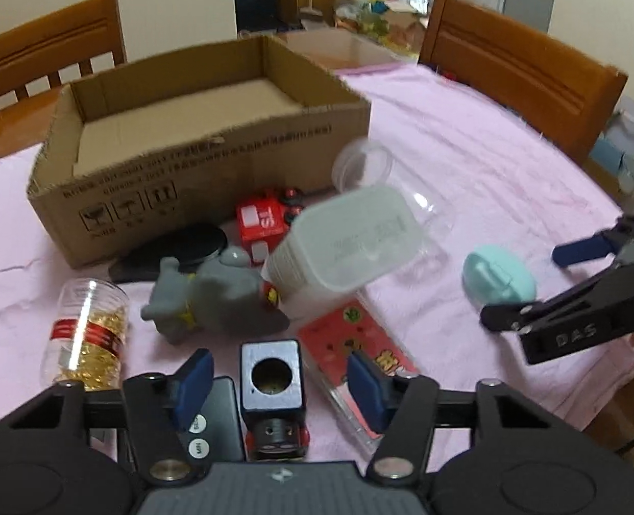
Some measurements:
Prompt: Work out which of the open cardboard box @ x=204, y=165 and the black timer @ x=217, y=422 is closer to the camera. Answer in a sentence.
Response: Between the black timer @ x=217, y=422 and the open cardboard box @ x=204, y=165, the nearer to the camera turns out to be the black timer.

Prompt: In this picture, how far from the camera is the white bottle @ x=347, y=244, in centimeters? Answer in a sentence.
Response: Looking through the camera, the white bottle @ x=347, y=244 is about 16.8 centimeters away.

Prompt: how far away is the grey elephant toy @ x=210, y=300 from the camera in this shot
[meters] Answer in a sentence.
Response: The distance between the lens and the grey elephant toy @ x=210, y=300 is 0.180 meters.

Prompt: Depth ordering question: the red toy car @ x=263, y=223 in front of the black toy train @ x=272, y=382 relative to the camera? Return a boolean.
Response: false

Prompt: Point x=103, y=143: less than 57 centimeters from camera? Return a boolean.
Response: true

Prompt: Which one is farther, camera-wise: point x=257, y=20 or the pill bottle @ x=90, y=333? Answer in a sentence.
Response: For point x=257, y=20 versus the pill bottle @ x=90, y=333, the deeper object is point x=257, y=20.

